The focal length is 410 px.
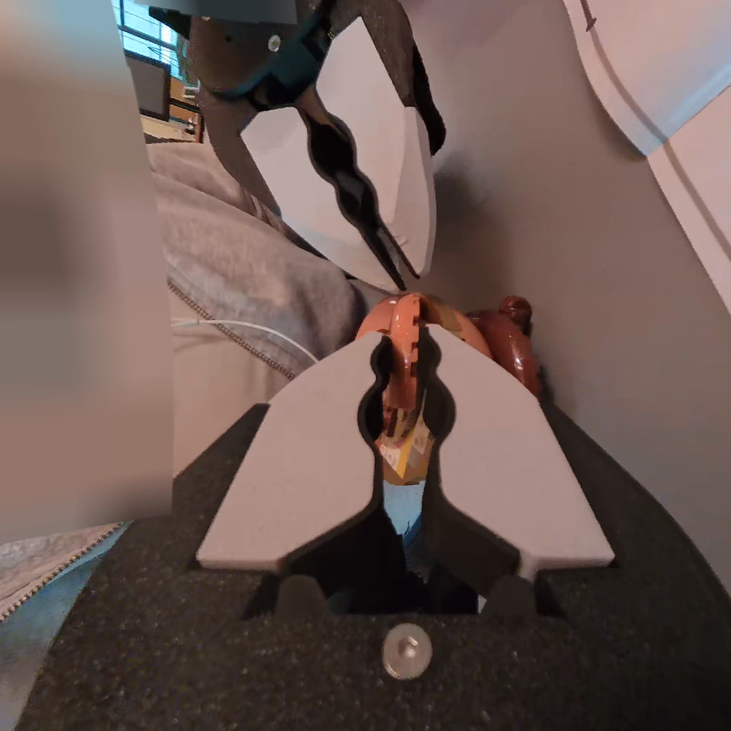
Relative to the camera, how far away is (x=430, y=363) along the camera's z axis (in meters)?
0.114

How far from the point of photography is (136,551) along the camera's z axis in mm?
68

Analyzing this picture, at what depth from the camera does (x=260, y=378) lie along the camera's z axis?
0.940ft

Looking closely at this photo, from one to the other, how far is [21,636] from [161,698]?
0.269 m

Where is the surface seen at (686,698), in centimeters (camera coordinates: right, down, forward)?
(3.6, 3.7, 4.2)

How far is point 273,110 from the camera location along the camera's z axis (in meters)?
0.165

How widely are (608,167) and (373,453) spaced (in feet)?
0.515

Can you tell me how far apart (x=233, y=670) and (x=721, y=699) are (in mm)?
57

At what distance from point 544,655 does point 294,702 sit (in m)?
0.029

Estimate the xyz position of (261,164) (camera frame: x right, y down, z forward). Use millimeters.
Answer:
(-39, -79, 168)

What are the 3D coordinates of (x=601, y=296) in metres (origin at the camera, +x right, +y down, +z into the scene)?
(0.096, -0.028, 0.156)

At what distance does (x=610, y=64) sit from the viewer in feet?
0.465

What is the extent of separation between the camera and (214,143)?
0.589ft

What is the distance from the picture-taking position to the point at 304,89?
0.178m

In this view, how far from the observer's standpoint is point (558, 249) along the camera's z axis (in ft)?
0.584

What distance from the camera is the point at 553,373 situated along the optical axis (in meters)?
0.177
